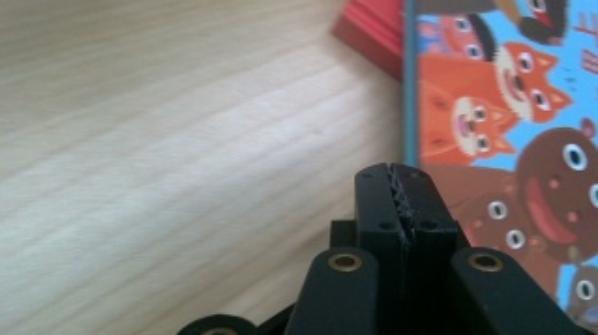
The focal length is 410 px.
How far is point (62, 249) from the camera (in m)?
0.09
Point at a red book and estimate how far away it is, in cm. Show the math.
Location: (377, 25)
Edge pixels: (334, 25), (402, 25)
Span in the image = 402 − 334 = 68 px
Physical span ≈ 2.2 cm
Depth = focal length × physical span ÷ span in the image = 410 × 2.2 ÷ 68 = 13.3 cm
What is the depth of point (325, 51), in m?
0.14
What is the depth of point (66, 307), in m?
0.09
